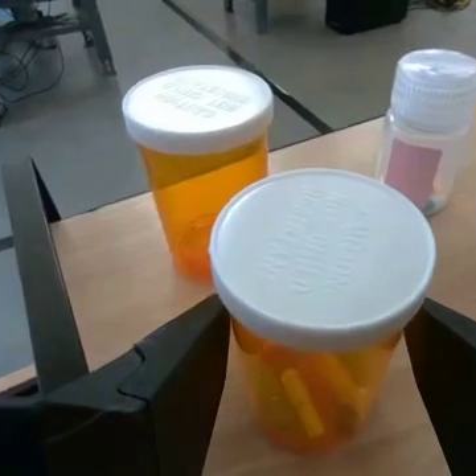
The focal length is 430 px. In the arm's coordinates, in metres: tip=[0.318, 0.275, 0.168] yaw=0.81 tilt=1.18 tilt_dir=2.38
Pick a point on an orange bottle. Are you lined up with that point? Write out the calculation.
Orange bottle: pixel (317, 311)
Where the gripper would land if lowered vertically: (326, 316)
Offset right in the picture ~ -0.004 m
Offset up in the picture ~ -0.019 m
Picture right, in the arm's axes = (cos(yaw), sin(yaw)) = (cos(0.81), sin(0.81)) = (0.689, 0.724)
Picture up, in the arm's axes = (-sin(yaw), cos(yaw)) = (-0.724, 0.689)
Move = offset right * picture right + offset up * picture up = -0.004 * (0.689, 0.724) + (-0.019) * (-0.724, 0.689) = (0.011, -0.016) m
Goal = tip + move = (0.318, 0.275) + (0.011, -0.016) = (0.329, 0.259) m
Length of the move = sqrt(0.011**2 + (-0.016)**2) = 0.019 m
Lined up (within 0.02 m)? 0.019 < 0.02, so yes
